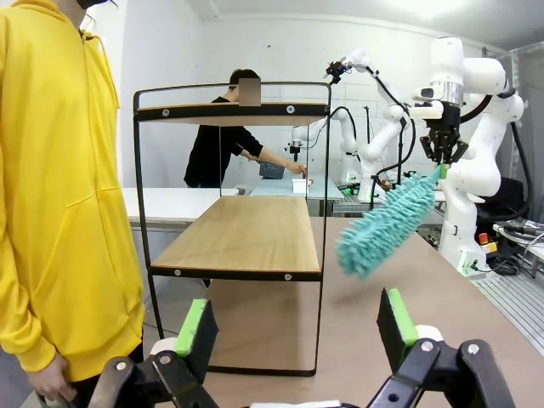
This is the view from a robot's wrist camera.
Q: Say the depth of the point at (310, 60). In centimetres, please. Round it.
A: The depth is 325 cm.
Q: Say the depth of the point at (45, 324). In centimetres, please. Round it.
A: The depth is 39 cm.
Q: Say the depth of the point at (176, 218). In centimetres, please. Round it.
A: The depth is 112 cm.
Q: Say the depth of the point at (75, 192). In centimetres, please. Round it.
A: The depth is 43 cm.
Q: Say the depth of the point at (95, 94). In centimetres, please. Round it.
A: The depth is 49 cm.
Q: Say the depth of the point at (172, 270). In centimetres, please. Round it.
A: The depth is 34 cm.
